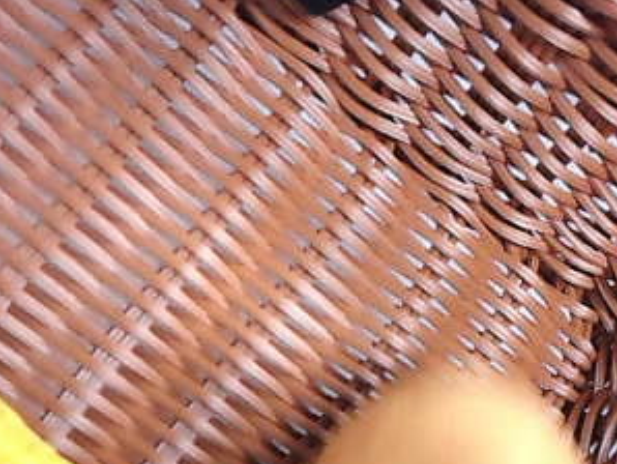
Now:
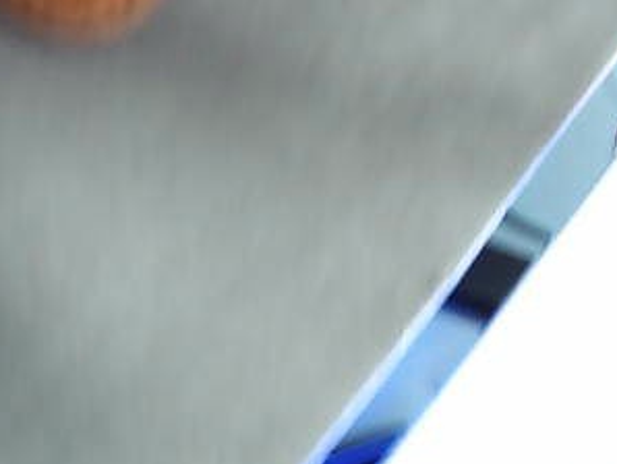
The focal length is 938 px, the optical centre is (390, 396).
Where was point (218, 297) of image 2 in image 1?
out of view
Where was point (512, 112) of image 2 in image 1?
out of view
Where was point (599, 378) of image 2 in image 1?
out of view
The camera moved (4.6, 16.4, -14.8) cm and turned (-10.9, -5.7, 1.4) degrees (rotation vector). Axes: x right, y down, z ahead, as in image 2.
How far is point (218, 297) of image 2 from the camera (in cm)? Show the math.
Match in image 1: out of view, so can't triangulate
Depth by eye: about 41.9 cm
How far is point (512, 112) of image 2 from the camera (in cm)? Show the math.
Match in image 1: out of view, so can't triangulate
Depth by eye: about 48.3 cm
